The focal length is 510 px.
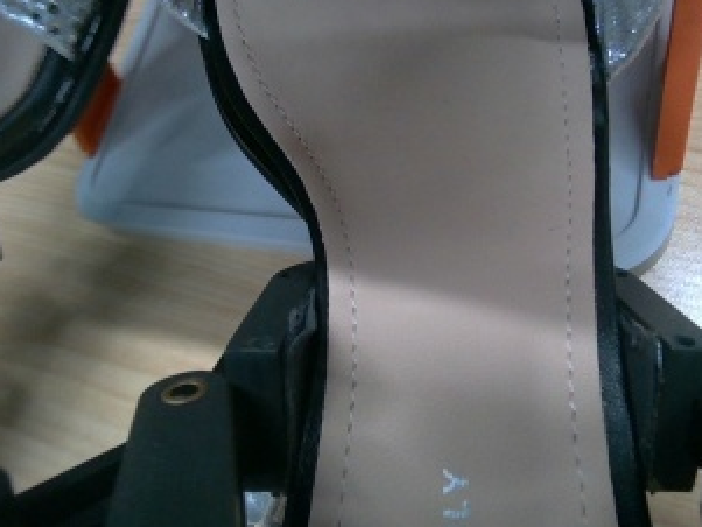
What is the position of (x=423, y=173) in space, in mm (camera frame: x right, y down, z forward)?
(12, -14, 79)

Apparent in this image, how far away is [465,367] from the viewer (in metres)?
0.069

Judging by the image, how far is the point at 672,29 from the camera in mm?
108

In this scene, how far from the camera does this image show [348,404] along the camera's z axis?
0.070 meters

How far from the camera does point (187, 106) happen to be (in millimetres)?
228

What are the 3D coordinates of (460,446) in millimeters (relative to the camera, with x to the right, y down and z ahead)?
(14, 24, 65)

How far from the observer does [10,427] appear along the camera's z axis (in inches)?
9.18

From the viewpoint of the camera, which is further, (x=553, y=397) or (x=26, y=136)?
(x=26, y=136)

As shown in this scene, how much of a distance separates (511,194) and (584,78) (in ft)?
0.075

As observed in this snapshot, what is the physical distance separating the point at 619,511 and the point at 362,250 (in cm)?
4.9

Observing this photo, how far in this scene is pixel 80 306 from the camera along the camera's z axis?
0.236 metres

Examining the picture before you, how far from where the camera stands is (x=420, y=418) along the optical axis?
67 millimetres

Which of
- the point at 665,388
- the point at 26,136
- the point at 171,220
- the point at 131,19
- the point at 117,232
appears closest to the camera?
the point at 665,388

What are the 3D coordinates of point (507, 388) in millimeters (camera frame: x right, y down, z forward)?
(21, 17, 67)

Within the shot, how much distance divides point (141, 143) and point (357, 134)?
7.18 inches

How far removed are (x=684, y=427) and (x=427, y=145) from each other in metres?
0.055

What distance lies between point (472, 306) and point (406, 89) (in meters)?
0.036

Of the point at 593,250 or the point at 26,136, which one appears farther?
the point at 26,136

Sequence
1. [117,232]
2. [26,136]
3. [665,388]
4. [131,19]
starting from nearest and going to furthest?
[665,388] → [26,136] → [117,232] → [131,19]

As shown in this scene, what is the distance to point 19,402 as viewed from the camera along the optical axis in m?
0.236

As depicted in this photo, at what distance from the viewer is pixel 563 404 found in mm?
65

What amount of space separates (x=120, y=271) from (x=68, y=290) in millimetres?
31

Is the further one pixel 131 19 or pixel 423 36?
pixel 131 19
